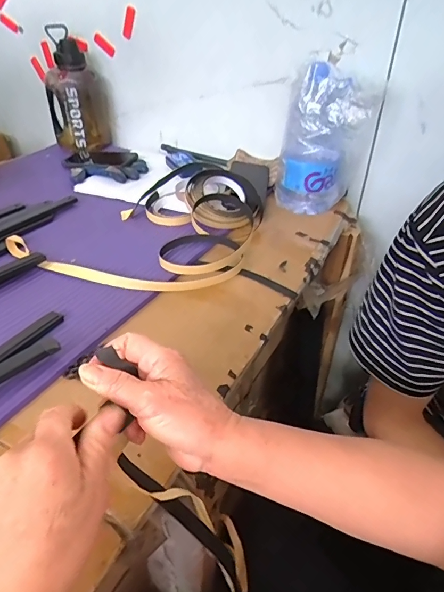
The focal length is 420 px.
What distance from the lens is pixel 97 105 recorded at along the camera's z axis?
1.040 m

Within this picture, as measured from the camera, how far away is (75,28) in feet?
3.320

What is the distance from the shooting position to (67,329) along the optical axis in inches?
20.28

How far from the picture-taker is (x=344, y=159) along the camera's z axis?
0.782 metres

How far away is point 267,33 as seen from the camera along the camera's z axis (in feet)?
2.660

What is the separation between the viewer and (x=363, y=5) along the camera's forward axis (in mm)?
777

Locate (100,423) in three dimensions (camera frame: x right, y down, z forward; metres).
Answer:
(-0.074, 0.078, 0.258)

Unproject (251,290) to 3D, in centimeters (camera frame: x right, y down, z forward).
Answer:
(4.1, -0.7, 58.6)

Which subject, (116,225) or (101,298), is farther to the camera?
(116,225)

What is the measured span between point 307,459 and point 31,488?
0.171m

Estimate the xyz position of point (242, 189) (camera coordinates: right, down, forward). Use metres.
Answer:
(0.038, -0.199, 0.785)

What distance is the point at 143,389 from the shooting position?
280mm

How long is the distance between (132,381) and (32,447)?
7.7cm

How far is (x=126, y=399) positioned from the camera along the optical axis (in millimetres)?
280

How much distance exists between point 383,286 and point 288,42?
1.822ft

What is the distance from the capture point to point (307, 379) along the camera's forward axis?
3.328 ft

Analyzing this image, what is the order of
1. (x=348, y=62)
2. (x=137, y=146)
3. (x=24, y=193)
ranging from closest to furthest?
(x=348, y=62) < (x=24, y=193) < (x=137, y=146)

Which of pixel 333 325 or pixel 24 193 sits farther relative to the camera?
pixel 333 325

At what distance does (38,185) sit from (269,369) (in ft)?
2.161

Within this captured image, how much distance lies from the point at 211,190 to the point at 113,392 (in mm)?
597

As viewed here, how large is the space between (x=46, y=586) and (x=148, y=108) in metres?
1.027

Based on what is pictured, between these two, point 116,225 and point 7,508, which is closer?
point 7,508

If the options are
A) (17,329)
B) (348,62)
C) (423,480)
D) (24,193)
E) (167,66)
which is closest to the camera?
(423,480)
